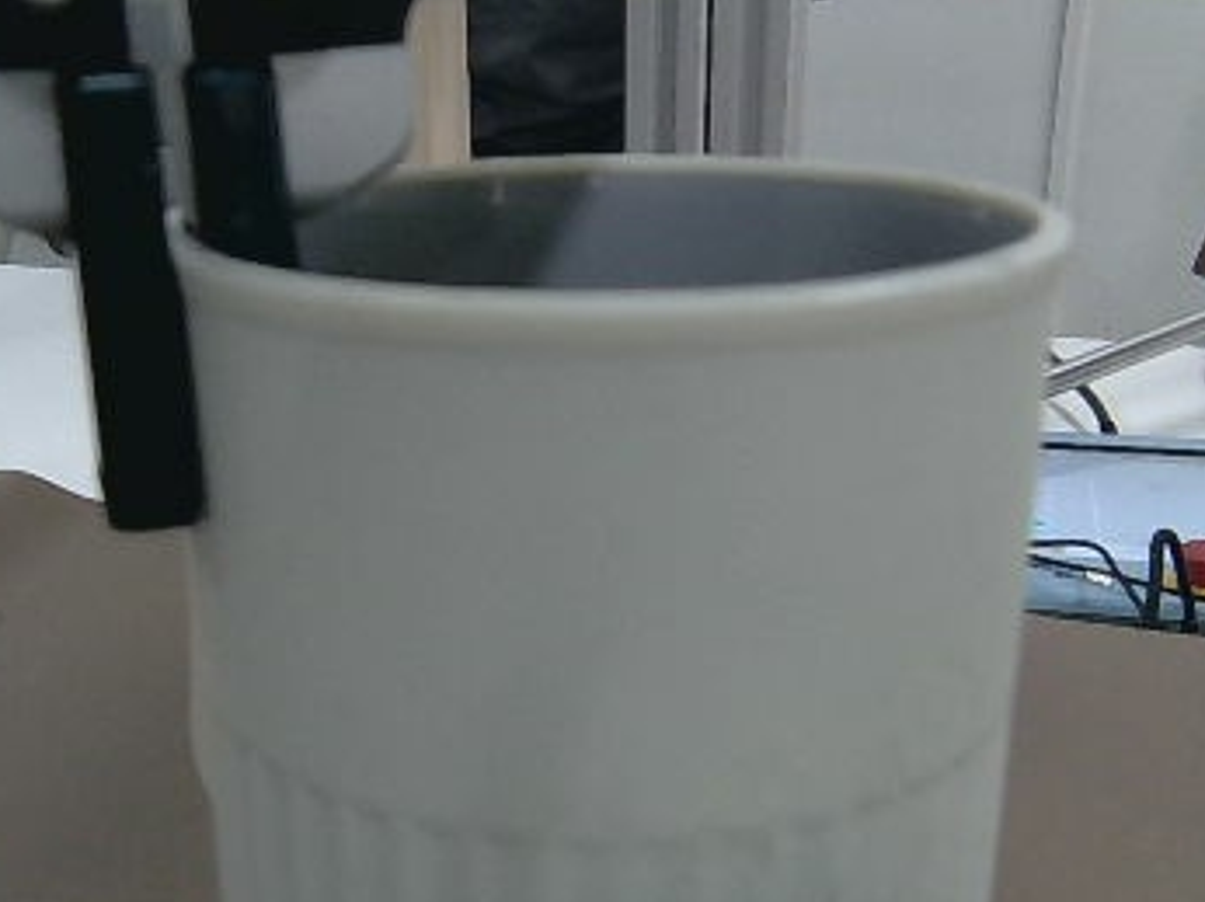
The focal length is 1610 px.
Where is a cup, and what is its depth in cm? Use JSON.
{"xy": [614, 534], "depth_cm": 14.3}
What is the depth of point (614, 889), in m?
0.154
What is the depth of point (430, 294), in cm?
14.1
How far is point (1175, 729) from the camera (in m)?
0.572
